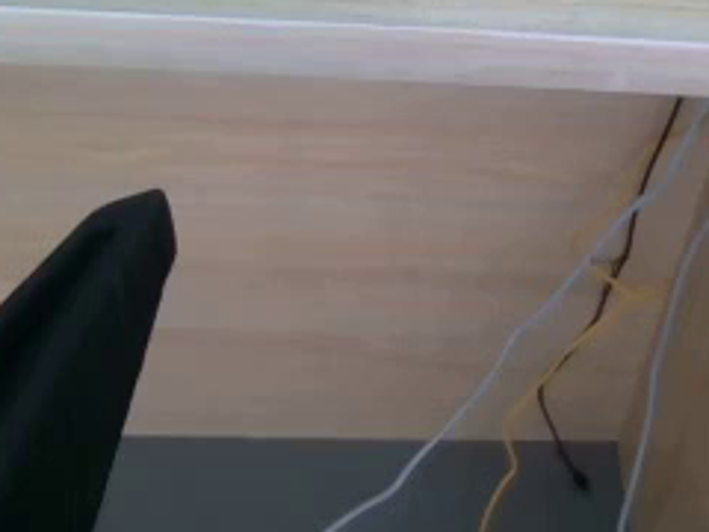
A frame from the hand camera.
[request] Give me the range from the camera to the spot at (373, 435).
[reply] 1.240 meters.
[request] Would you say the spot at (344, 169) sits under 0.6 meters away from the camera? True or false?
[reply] False.
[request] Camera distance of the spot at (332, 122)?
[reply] 0.890 meters.
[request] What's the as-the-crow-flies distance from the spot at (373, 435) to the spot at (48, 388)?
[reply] 1.163 meters.
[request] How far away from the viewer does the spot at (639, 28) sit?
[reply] 0.276 meters.
